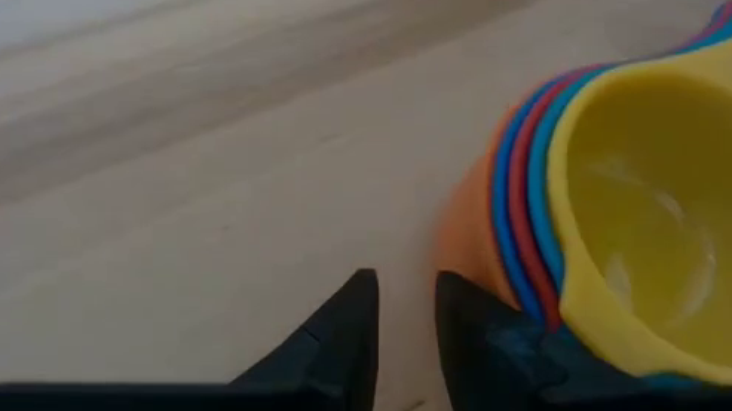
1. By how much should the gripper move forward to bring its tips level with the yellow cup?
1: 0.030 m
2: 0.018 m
2: 0.018 m
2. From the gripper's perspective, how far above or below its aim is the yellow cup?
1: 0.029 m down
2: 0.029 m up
2: 0.029 m up
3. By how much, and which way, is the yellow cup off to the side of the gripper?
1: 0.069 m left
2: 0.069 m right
2: 0.069 m right
